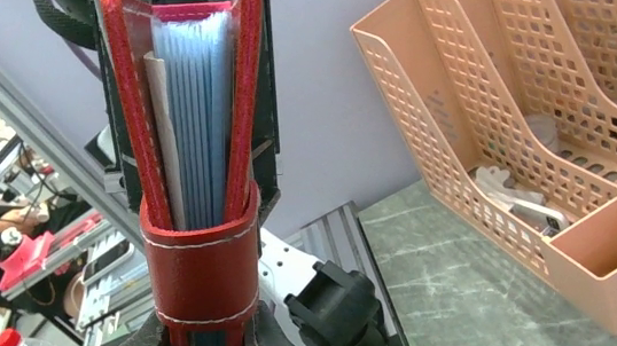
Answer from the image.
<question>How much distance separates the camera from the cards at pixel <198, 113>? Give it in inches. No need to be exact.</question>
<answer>4 inches</answer>
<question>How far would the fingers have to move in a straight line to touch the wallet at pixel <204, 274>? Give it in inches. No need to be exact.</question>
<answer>2 inches</answer>
